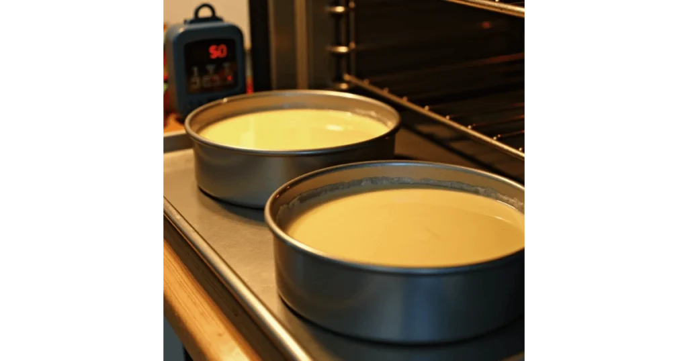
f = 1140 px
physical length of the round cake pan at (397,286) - 20cm.
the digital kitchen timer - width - 10cm.
